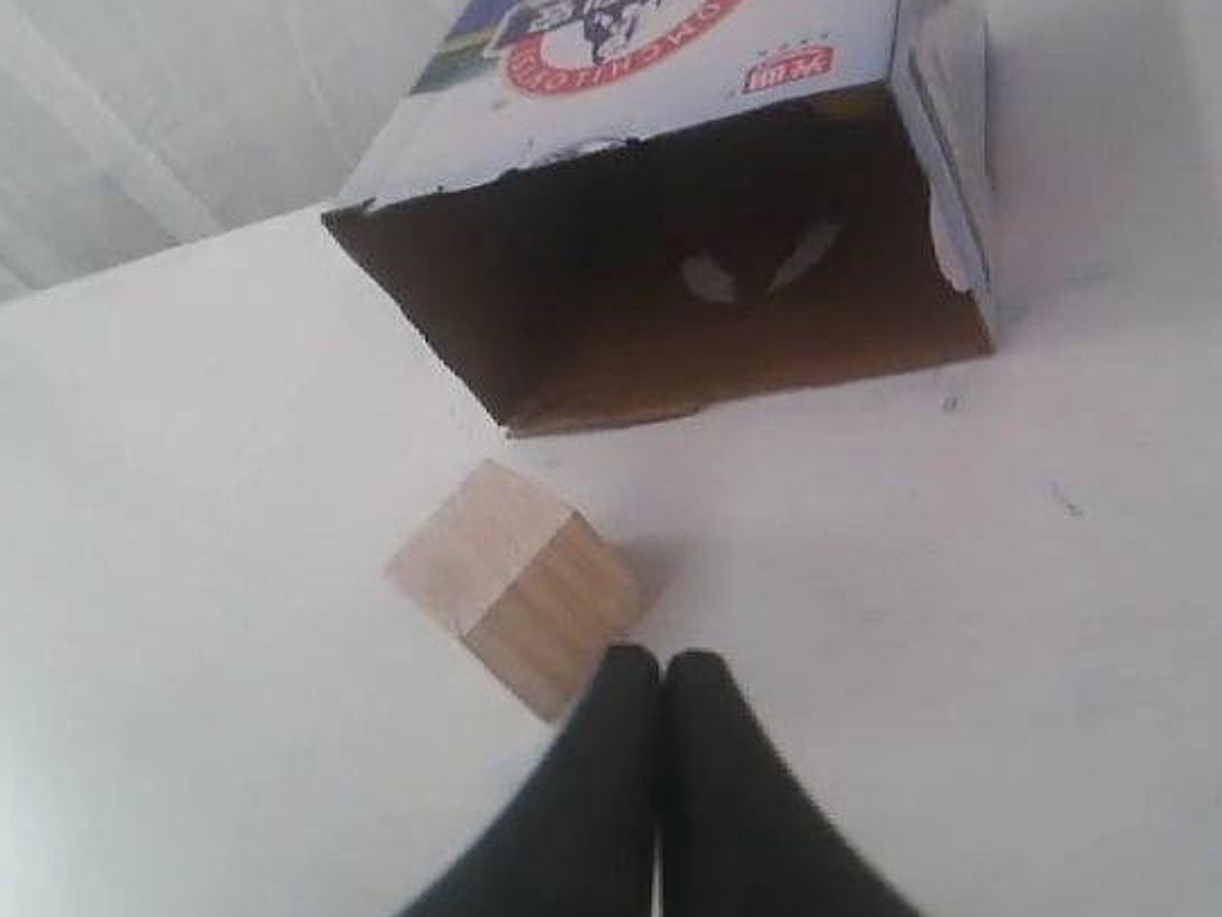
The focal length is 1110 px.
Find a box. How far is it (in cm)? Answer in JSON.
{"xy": [677, 180], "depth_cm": 61.5}
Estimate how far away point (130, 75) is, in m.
0.892
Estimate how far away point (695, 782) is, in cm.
9.2
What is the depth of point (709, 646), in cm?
40.4
